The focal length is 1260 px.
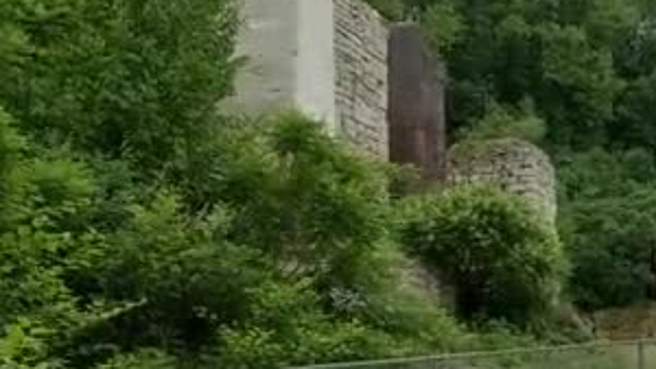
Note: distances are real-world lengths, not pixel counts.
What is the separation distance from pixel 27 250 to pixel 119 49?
398cm

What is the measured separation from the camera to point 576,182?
55.7 meters

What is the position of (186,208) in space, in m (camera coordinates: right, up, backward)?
(-1.24, -0.21, -11.14)

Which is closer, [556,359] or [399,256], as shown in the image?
[556,359]

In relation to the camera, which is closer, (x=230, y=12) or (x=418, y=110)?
(x=230, y=12)

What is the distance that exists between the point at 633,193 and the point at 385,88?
37.4 m

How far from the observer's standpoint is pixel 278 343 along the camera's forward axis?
10.1m

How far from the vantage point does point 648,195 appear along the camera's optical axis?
53032mm

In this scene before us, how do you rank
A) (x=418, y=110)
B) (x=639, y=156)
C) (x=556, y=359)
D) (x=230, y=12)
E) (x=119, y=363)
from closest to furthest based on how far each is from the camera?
(x=119, y=363), (x=556, y=359), (x=230, y=12), (x=418, y=110), (x=639, y=156)

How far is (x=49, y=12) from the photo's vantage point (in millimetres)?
11707

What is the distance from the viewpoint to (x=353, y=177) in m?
12.0

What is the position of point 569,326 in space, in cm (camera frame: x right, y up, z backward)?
(379, -223, -1961)

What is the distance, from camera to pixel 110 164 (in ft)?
35.6

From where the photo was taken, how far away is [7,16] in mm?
11044

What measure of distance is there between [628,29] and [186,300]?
59003 mm

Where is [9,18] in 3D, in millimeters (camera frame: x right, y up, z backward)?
(-2763, 1445, -11098)

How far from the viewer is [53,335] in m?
8.06

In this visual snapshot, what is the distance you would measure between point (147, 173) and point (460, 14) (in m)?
49.9

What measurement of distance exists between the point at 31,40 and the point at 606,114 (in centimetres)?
5230

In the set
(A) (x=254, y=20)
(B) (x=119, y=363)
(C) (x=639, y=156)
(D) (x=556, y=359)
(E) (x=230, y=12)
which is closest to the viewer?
(B) (x=119, y=363)

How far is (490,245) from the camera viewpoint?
1633 centimetres

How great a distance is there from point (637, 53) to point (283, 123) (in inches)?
2289

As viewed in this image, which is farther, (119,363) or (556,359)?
(556,359)
